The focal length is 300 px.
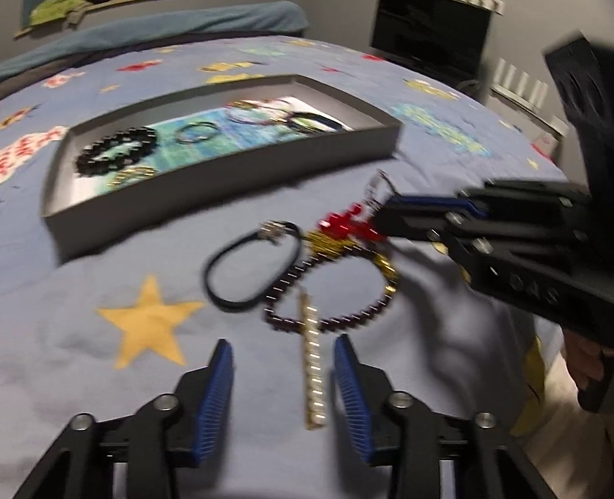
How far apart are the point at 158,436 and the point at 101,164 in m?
0.25

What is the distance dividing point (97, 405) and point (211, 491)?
63 millimetres

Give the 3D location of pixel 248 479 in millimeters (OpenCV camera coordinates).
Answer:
(-22, 91, 89)

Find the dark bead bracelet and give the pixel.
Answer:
(332, 291)

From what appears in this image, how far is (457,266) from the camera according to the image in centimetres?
18.1

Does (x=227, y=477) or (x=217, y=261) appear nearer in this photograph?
(x=227, y=477)

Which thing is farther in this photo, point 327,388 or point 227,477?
point 327,388

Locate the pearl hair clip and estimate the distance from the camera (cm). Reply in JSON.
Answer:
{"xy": [313, 367], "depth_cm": 12.6}

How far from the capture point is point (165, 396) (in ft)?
0.24

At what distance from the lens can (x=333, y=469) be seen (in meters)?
0.10

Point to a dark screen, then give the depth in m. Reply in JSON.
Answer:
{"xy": [428, 42], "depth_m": 1.202}

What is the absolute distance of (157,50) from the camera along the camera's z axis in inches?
29.83

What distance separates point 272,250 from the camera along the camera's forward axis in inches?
6.51

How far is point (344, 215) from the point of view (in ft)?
0.58

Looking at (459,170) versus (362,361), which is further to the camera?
(459,170)

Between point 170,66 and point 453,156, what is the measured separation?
2.033 feet

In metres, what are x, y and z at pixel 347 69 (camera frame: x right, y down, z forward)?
(0.101, -0.420, 0.590)

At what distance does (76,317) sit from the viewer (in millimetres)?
116

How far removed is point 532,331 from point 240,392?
0.20 metres

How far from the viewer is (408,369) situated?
0.13 meters
